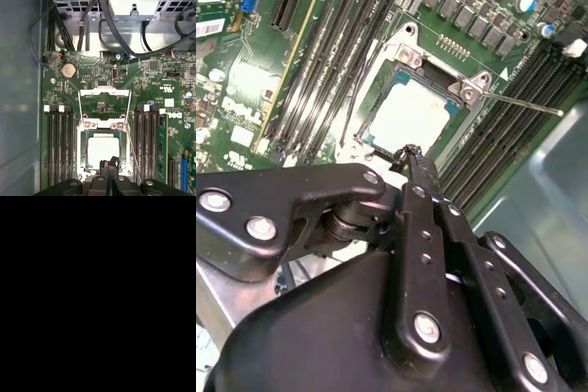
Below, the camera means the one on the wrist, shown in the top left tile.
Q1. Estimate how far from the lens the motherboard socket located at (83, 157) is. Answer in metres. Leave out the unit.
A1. 0.232

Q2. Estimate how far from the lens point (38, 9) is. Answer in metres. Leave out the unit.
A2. 0.228

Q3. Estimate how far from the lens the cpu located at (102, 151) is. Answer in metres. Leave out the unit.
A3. 0.225

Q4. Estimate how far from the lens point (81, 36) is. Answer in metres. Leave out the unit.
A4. 0.255

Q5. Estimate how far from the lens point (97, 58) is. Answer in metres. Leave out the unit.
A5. 0.239

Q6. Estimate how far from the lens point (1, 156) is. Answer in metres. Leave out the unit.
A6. 0.147

